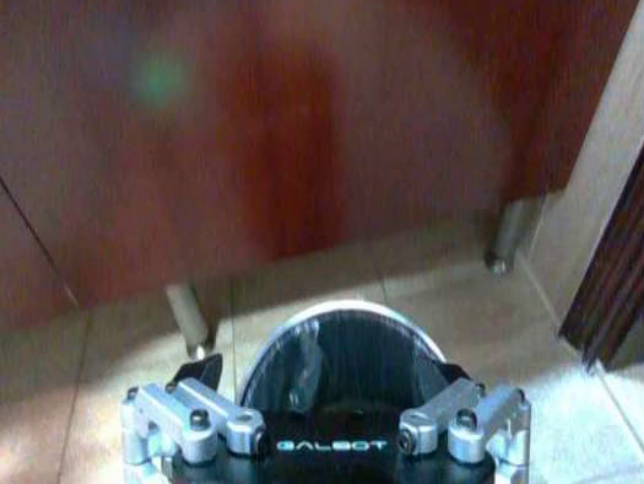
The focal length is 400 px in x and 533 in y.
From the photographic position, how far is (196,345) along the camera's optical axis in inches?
29.88

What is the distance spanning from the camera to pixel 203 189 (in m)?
0.510

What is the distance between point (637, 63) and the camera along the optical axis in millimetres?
520

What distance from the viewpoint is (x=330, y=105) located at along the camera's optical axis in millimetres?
485

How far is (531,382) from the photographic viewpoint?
0.699 meters

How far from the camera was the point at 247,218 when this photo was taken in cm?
55.0

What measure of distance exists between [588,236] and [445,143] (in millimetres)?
281

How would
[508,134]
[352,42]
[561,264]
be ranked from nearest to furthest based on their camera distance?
1. [352,42]
2. [508,134]
3. [561,264]

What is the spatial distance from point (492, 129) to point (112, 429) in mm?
739

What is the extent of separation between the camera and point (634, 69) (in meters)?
0.525

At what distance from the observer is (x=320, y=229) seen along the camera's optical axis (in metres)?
0.592

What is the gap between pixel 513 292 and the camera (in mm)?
796

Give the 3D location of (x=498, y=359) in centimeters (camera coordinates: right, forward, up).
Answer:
(31.1, 72.6, -15.5)

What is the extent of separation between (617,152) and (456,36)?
11.06 inches

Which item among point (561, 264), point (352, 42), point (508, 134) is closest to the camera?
point (352, 42)

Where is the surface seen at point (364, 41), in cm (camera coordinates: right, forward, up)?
(4.8, 45.1, 17.0)

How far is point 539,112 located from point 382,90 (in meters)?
0.239

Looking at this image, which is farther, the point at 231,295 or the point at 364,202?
the point at 231,295

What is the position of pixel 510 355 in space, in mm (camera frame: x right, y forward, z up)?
(333, 728, -151)

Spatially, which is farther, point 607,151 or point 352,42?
point 607,151

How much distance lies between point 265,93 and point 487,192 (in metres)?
0.369

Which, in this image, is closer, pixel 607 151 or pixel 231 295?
pixel 607 151

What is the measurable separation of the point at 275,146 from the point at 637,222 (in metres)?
0.480
